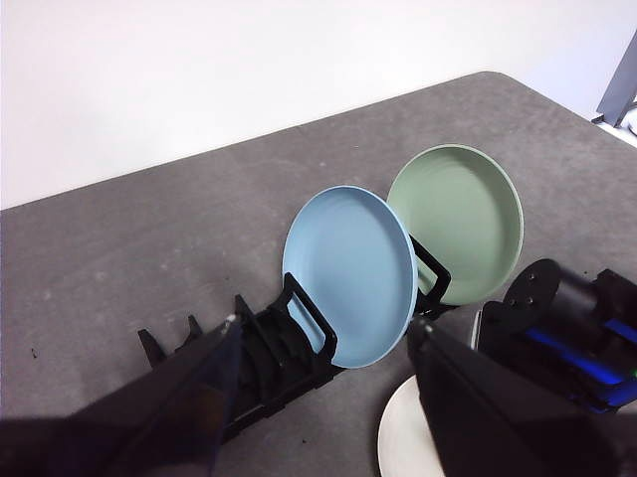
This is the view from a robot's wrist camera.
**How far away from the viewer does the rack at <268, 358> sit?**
~0.524m.

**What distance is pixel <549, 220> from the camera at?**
~0.745m.

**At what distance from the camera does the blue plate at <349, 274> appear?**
~0.532m.

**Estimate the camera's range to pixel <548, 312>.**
~0.278m.

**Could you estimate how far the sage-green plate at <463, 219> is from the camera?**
~0.577m.

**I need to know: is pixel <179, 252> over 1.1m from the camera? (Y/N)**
N.

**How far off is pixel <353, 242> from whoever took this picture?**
~0.528m.

